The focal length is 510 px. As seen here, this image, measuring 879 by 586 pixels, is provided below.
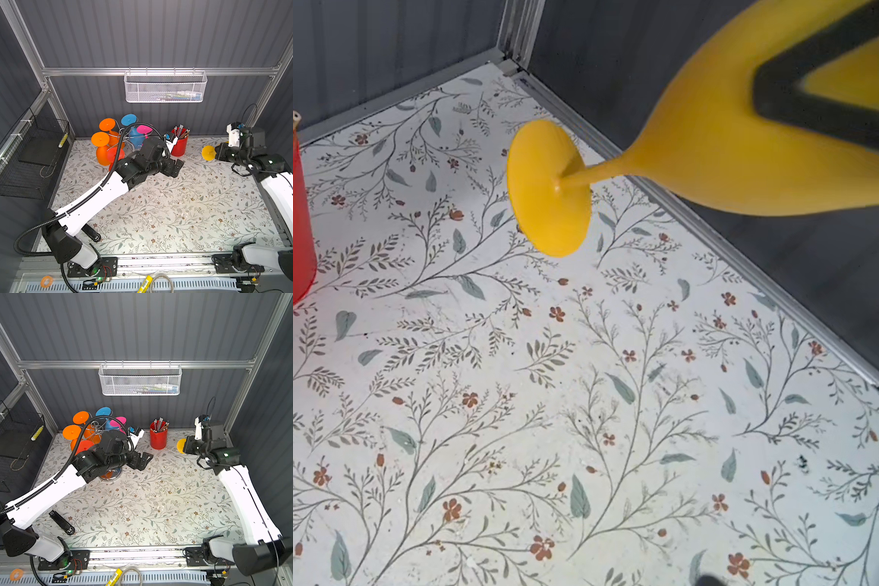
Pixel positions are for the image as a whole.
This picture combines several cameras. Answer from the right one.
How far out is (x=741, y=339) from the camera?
58.7 cm

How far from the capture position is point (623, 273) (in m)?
0.581

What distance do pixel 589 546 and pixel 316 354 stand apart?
27.4 centimetres

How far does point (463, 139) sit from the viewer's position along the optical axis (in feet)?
2.008

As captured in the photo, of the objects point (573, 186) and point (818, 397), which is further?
point (818, 397)

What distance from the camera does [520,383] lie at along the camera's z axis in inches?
18.40

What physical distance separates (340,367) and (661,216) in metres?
0.404

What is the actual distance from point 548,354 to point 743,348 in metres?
0.210

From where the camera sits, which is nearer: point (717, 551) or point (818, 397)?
point (717, 551)

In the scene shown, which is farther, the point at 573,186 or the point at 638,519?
the point at 638,519

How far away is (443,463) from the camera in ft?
1.319

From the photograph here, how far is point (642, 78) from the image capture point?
69.8 centimetres

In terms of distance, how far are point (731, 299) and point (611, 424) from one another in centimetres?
21.3

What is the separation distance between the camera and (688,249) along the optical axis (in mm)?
632

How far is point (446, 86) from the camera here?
0.651 metres

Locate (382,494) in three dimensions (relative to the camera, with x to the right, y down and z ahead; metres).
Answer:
(-0.158, 0.148, 0.371)

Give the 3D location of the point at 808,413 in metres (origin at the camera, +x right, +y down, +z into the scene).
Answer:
(0.204, 0.111, 0.563)
